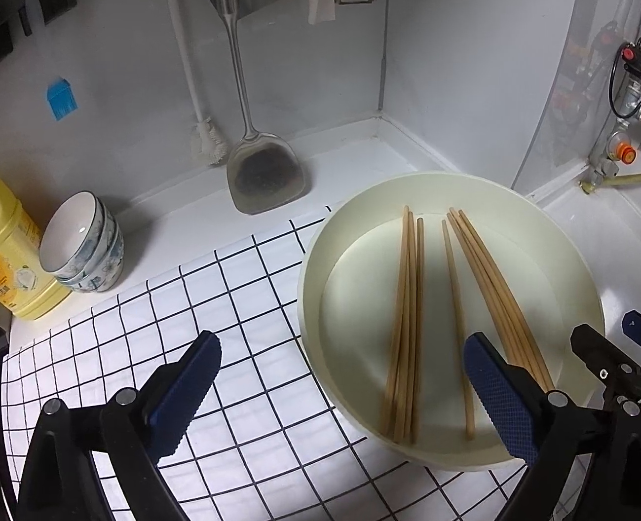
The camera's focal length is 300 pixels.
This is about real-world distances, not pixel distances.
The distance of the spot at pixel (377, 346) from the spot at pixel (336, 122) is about 0.35 m.
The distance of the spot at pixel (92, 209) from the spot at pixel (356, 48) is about 0.41 m.
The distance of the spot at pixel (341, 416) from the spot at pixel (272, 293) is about 0.15 m.
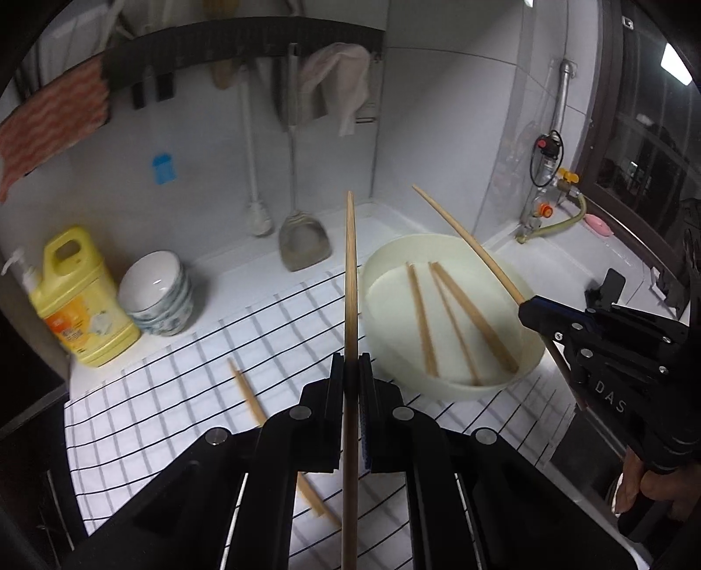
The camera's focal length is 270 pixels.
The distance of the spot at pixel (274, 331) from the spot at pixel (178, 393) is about 0.17 m.
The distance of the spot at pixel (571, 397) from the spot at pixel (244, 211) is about 0.65 m.
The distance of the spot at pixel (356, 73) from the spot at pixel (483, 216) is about 0.32 m.
